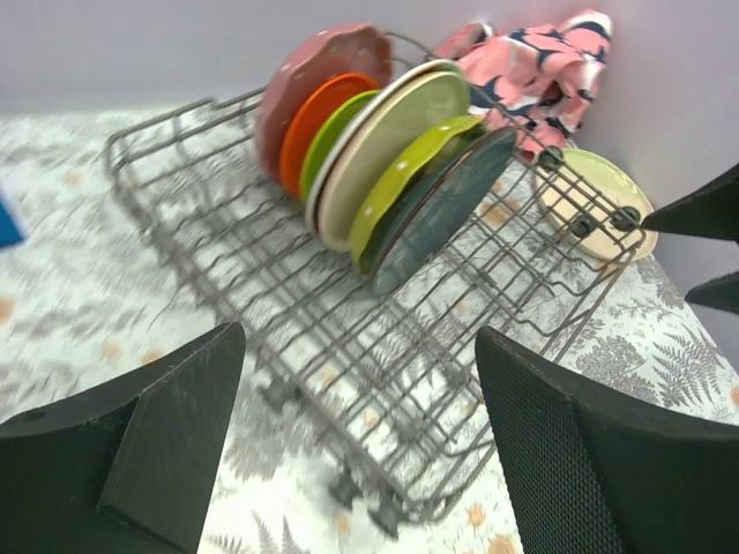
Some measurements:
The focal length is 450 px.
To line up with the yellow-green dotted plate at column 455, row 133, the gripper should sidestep right.
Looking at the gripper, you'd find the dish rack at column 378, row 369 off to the right in this shot.
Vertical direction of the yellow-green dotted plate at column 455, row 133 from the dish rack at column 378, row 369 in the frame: up
